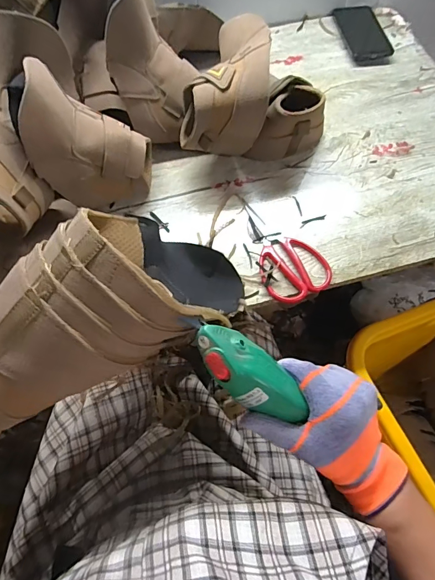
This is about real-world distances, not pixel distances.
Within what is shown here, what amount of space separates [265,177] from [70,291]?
459mm

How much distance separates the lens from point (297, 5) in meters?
0.84

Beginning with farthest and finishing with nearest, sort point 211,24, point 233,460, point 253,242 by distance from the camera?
point 211,24 > point 253,242 > point 233,460

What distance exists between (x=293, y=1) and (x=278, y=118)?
44.2cm

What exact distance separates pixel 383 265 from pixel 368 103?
0.36m

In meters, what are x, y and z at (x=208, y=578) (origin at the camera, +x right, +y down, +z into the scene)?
(-0.006, 0.185, 0.244)

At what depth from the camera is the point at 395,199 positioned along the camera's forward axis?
63.5 centimetres

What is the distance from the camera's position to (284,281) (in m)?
0.56

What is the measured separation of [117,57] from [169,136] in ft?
0.44

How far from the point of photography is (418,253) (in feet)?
1.93

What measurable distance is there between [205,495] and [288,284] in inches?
11.57

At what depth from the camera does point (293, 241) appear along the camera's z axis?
1.927 feet

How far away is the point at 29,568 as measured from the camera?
38.9cm

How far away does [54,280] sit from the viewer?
27.9 cm

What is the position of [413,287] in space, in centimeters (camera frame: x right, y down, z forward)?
(52.0, -0.7, 103.1)

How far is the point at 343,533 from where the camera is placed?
0.975ft

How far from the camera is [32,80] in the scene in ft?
1.41

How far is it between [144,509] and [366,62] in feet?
2.91

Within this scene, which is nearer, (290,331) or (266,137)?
(266,137)

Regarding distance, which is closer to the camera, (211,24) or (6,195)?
(6,195)

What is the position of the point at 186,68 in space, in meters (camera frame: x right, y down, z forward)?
(-0.049, -0.349, 0.610)

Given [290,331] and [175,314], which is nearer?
[175,314]

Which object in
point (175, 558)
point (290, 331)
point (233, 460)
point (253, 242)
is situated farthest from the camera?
point (290, 331)
